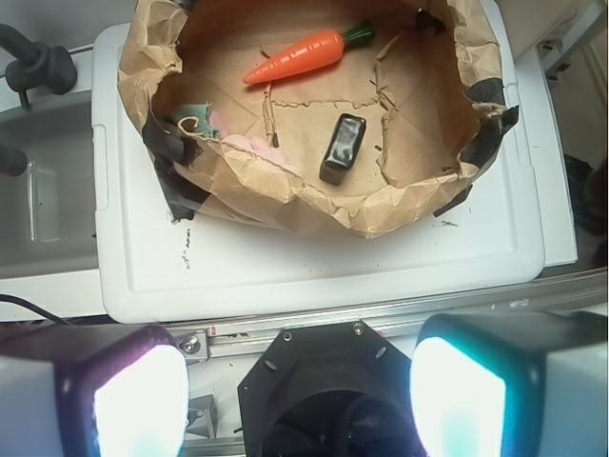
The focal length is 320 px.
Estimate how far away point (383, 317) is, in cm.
27.1
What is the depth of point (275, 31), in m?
0.287
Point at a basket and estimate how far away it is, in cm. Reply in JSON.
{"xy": [285, 195], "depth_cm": 16.5}
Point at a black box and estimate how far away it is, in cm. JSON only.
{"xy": [343, 148], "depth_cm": 24.6}
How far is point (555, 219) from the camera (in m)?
0.274
